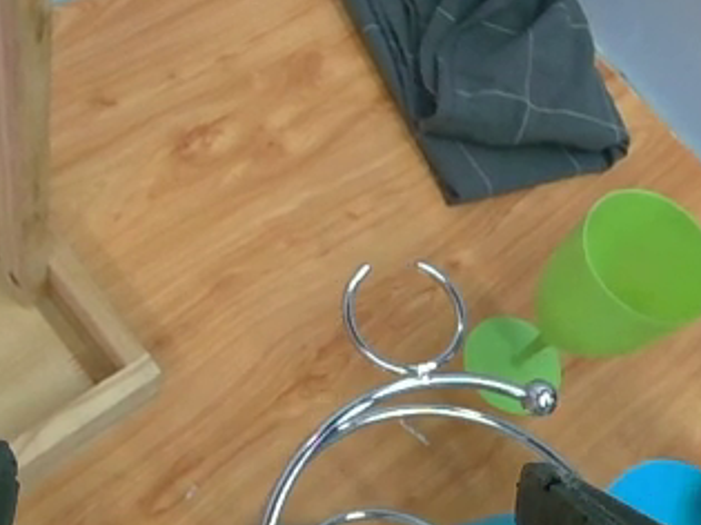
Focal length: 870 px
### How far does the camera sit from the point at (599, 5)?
Roughly 85.3cm from the viewpoint.

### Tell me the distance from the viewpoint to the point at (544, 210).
I'd say 70.5cm.

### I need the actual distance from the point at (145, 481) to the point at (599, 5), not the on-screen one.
Just about 61.2cm.

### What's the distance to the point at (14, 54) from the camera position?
I'd estimate 33.7cm.

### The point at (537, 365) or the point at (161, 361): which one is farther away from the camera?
The point at (537, 365) is farther.

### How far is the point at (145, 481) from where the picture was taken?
The point at (145, 481) sits about 51.2cm away.

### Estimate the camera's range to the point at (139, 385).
I'd say 48.5cm.

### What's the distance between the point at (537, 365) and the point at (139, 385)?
About 29.4cm.

